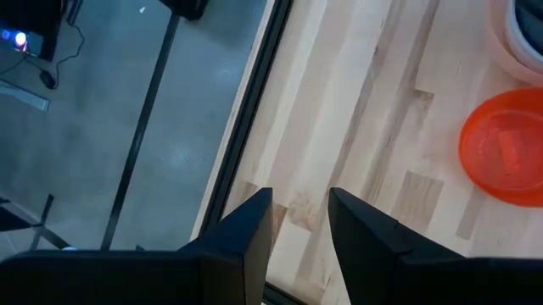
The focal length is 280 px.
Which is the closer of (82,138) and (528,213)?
(528,213)

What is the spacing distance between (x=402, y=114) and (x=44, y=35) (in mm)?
2534

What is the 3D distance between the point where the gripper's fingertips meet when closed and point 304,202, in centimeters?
29.1

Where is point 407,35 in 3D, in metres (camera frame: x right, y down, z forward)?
(0.176, -0.158, 0.358)

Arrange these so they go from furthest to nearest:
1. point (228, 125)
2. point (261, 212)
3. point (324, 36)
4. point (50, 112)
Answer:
point (50, 112) → point (228, 125) → point (324, 36) → point (261, 212)

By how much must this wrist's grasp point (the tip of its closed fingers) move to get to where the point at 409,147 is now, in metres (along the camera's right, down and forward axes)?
(0.163, -0.029, 0.239)

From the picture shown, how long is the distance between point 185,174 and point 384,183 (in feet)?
4.17

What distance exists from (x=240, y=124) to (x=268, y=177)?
0.307 feet

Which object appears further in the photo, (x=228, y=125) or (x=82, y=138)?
(x=82, y=138)

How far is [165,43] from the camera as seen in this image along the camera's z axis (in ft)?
5.17

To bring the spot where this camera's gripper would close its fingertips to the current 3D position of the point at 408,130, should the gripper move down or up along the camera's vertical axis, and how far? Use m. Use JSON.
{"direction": "up", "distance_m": 0.051}

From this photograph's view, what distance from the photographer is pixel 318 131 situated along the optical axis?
0.39 m

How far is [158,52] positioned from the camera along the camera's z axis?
159.1 cm

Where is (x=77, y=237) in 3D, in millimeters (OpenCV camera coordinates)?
(-1267, 532, 1755)

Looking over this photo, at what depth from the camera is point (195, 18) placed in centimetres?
146.0

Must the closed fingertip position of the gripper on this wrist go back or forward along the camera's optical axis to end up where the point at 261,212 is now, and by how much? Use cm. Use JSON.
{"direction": "back", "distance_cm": 2.8}

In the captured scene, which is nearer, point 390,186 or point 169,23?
point 390,186

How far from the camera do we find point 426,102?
345 millimetres

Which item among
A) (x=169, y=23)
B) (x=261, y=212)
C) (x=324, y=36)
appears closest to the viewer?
(x=261, y=212)

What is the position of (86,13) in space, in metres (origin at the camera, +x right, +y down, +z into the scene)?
(-1.276, -0.973, 1.854)

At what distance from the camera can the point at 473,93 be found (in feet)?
1.07

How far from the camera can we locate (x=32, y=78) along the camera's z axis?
2039 mm

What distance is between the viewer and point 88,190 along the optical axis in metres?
1.75

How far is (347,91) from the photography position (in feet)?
1.25

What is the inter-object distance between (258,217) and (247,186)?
355mm

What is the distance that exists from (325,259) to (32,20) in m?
2.56
